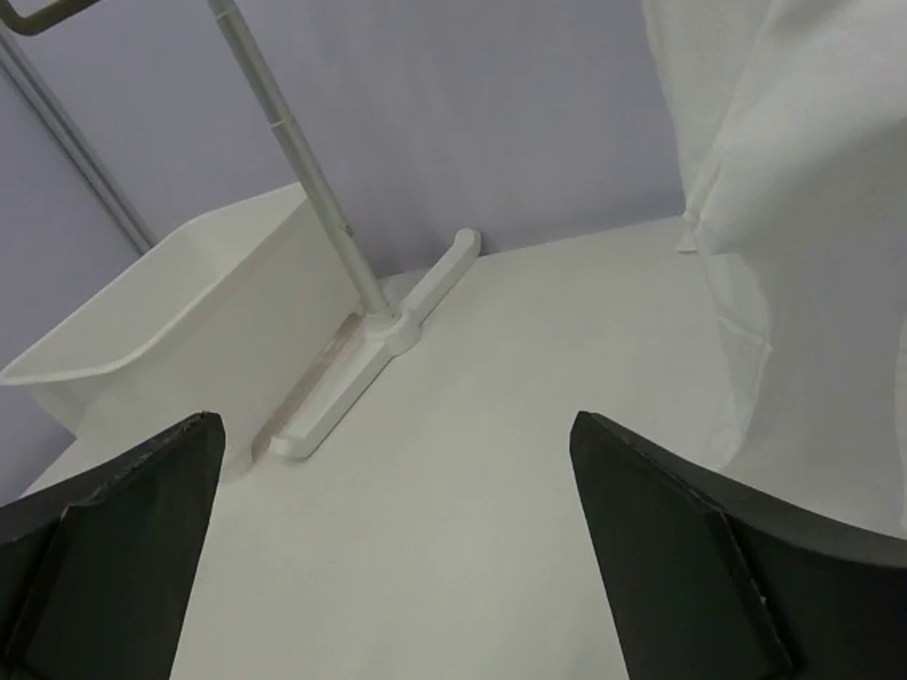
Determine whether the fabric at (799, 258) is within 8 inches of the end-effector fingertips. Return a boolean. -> true
